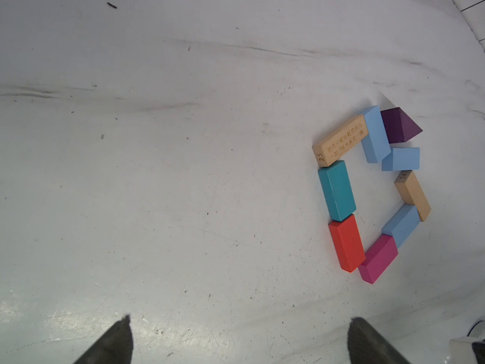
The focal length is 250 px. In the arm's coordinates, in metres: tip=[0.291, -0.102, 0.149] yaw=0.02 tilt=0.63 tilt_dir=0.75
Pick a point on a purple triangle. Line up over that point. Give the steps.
Purple triangle: at (399, 124)
Spot straight below the gripper: (153, 239)
Offset right in the picture ≈ 0.289 m
Offset up in the picture ≈ 0.106 m
Picture right, in the arm's axes = (cos(yaw), sin(yaw)) = (cos(0.02), sin(0.02)) = (1.000, 0.020)
Picture up, in the arm's axes = (-sin(yaw), cos(yaw)) = (-0.020, 1.000)
Move = offset right × picture right + offset up × picture up = 0.289 × (1.000, 0.020) + 0.106 × (-0.020, 1.000) = (0.287, 0.112) m
New position = tip + move = (0.291, -0.102) + (0.287, 0.112) = (0.578, 0.010) m
Length of the move = √(0.287² + 0.112²) = 0.308 m
Lined up to begin with (within 0.02 m)? 0.308 ≥ 0.02, so no
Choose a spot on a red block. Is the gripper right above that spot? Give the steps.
Red block: at (345, 243)
Spot straight below the gripper: (153, 239)
Offset right in the picture ≈ 0.218 m
Offset up in the picture ≈ -0.026 m
Picture right, in the arm's axes = (cos(yaw), sin(yaw)) = (cos(0.02), sin(0.02)) = (1.000, 0.020)
Picture up, in the arm's axes = (-sin(yaw), cos(yaw)) = (-0.020, 1.000)
Move = offset right × picture right + offset up × picture up = 0.218 × (1.000, 0.020) + (-0.026) × (-0.020, 1.000) = (0.219, -0.022) m
New position = tip + move = (0.291, -0.102) + (0.219, -0.022) = (0.510, -0.124) m
Length of the move = √(0.219² + (-0.022)²) = 0.220 m
Lined up (within 0.02 m)? 0.220 ≥ 0.02, so no
